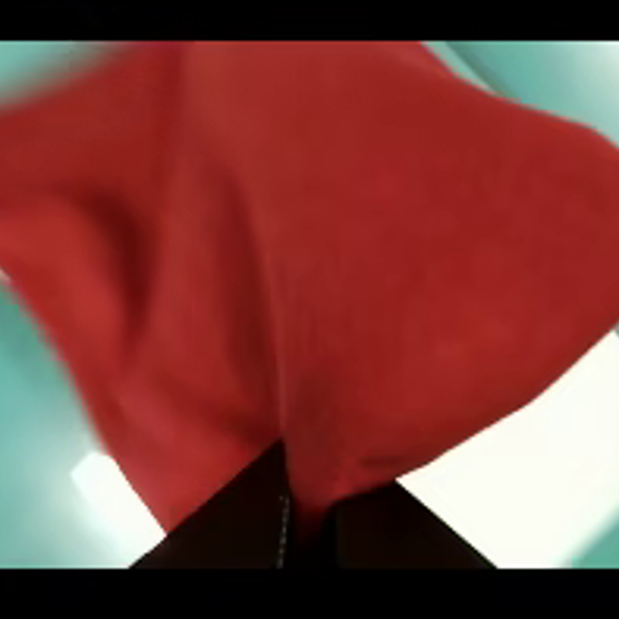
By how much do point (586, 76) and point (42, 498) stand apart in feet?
1.284

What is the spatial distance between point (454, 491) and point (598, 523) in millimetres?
84

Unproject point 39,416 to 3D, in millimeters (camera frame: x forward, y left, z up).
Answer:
(416, 159, -63)

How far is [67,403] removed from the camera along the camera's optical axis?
415mm

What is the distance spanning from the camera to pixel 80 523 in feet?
1.368

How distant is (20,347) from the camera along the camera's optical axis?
1.352 ft

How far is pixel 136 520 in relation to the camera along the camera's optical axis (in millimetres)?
414

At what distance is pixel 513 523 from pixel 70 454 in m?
0.262

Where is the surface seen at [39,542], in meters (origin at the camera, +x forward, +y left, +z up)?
(0.416, 0.161, -0.138)

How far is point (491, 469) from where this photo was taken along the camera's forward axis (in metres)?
0.419

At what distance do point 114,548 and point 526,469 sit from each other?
0.245 metres

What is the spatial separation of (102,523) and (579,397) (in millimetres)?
287

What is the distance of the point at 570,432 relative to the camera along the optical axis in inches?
16.48

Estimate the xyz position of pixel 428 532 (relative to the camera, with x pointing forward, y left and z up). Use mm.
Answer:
(115, -19, -36)

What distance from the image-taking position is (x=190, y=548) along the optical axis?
108 millimetres

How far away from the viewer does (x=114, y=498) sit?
416mm

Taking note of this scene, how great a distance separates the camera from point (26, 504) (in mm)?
416

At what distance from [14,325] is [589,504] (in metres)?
0.348
